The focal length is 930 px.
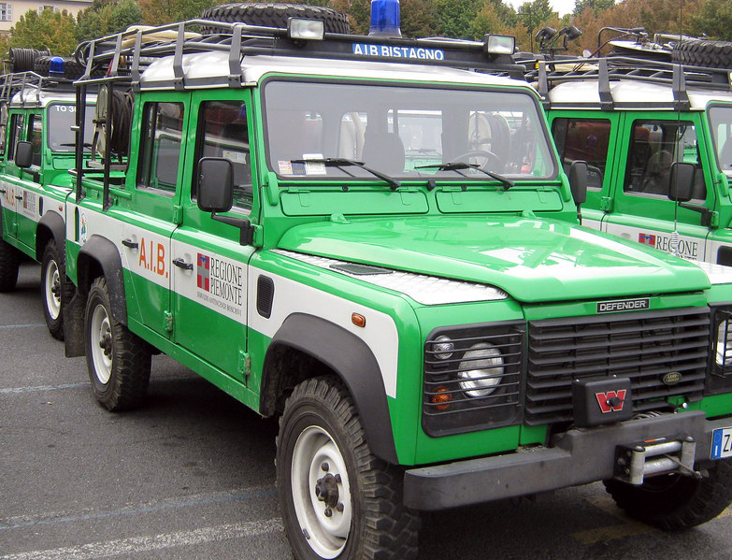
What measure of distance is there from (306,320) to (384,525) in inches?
36.6

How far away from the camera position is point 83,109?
682cm

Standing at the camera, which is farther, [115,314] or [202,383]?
[202,383]

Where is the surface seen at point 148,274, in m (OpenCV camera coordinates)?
(-1.33, -0.03, 5.74)

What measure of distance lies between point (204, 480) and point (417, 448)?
7.63 feet

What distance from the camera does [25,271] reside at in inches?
498

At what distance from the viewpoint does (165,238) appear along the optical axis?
17.8 feet

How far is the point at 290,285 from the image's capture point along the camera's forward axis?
4084 millimetres

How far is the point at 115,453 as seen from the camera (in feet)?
18.7

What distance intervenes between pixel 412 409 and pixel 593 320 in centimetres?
80

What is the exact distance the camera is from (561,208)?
5096 millimetres

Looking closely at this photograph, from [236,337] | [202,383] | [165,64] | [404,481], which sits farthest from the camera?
[202,383]

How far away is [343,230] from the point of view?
14.5ft

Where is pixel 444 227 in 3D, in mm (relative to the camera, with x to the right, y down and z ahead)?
(384, -256, 4530)

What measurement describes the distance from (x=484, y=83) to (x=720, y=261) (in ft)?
7.05

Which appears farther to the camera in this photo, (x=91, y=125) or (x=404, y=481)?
(x=91, y=125)

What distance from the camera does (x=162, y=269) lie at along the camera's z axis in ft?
18.1

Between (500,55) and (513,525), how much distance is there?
9.11 feet

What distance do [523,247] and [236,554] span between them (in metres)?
1.95

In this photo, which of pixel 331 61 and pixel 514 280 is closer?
pixel 514 280

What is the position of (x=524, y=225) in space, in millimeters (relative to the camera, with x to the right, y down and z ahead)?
(809, -276, 4704)

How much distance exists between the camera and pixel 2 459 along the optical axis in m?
5.58

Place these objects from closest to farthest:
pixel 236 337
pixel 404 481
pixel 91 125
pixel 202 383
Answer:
pixel 404 481 → pixel 236 337 → pixel 202 383 → pixel 91 125
